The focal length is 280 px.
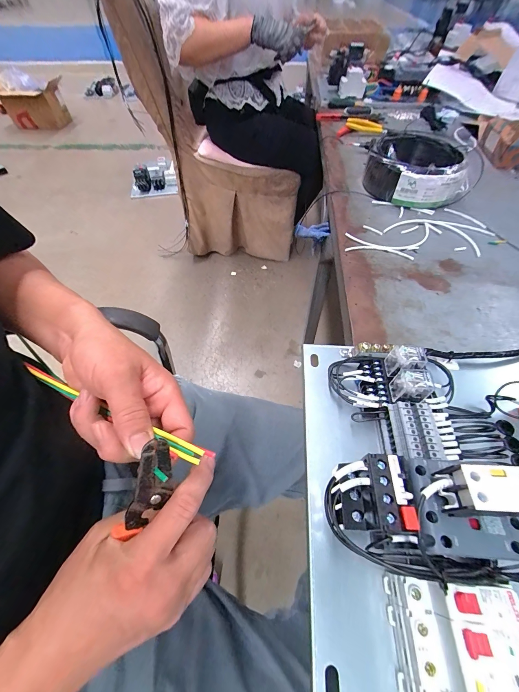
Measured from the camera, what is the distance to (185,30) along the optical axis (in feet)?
2.385

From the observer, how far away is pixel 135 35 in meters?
0.827

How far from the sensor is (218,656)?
299mm

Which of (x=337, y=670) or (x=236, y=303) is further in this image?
(x=236, y=303)

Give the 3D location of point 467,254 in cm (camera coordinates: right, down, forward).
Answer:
(36.7, -16.1, 49.2)

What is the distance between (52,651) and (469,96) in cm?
163.4

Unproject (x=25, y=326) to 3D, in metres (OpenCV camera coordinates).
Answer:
(-0.232, -0.020, 0.277)

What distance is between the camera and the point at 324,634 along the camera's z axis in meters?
0.220

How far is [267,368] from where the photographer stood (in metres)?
1.091

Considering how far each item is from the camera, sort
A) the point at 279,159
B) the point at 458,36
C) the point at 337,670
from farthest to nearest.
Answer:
the point at 458,36
the point at 279,159
the point at 337,670

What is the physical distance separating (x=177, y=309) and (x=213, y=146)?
668 mm

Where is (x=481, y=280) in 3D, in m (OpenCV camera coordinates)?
(0.365, -0.107, 0.458)

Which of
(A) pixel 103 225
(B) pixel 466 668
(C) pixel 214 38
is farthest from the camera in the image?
(A) pixel 103 225

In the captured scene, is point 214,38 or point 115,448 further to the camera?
point 214,38

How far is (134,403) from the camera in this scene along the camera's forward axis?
0.700ft

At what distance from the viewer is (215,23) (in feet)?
2.507

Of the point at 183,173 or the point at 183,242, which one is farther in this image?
the point at 183,242

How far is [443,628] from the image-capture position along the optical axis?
187 mm

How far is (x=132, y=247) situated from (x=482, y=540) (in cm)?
174.5

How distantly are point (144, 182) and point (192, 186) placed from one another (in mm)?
804

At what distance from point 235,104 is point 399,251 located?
0.847 m

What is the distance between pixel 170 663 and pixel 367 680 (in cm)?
19.7

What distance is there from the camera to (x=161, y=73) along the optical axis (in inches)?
35.47
